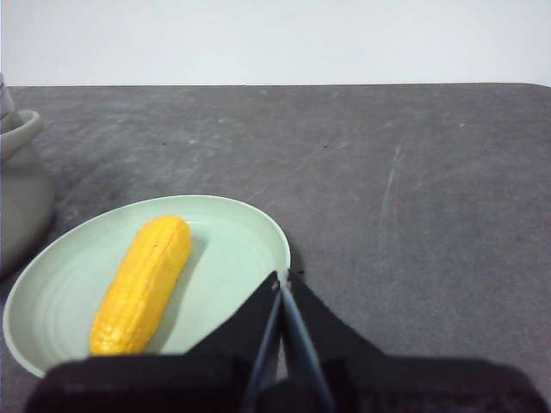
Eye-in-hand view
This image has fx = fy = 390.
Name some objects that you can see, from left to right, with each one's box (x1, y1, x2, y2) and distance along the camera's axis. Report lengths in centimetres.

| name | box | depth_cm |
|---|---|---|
| gray pot | [0, 84, 54, 277] | 31.3 |
| light green plate | [3, 195, 290, 377] | 28.5 |
| yellow corn cob | [90, 215, 191, 354] | 24.1 |

